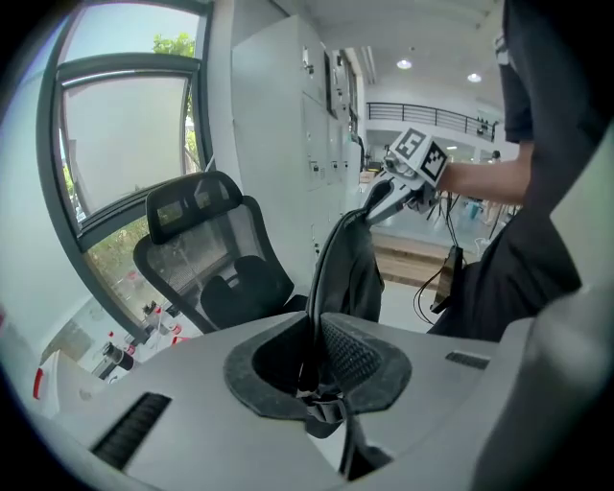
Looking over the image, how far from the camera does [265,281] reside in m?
0.62

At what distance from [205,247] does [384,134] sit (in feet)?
23.23

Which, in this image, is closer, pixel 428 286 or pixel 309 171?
pixel 309 171

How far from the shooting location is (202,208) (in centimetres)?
43.3

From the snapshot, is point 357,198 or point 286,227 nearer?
point 286,227

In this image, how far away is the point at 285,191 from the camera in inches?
26.72

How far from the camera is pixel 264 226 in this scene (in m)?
0.65

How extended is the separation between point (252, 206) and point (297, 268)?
47.7 cm

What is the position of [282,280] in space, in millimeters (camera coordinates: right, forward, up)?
(-134, 687, -176)

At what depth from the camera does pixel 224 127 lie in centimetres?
62.3

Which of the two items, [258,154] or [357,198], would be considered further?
[357,198]

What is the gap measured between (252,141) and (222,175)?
29.8 centimetres

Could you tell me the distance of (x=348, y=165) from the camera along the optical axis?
1263 mm

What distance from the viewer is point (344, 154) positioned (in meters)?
1.10

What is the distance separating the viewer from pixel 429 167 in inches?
6.96

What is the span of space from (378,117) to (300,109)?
6753mm

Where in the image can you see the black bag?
(355, 274)

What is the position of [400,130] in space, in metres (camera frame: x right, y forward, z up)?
(3.618, 4.344, 4.554)
